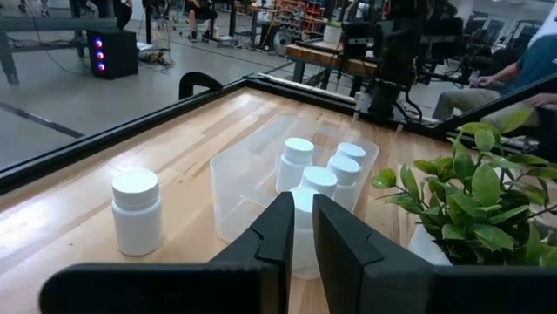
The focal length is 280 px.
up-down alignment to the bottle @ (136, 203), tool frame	Down 2.2 inches.
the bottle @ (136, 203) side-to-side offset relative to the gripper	Left 5.1 inches.
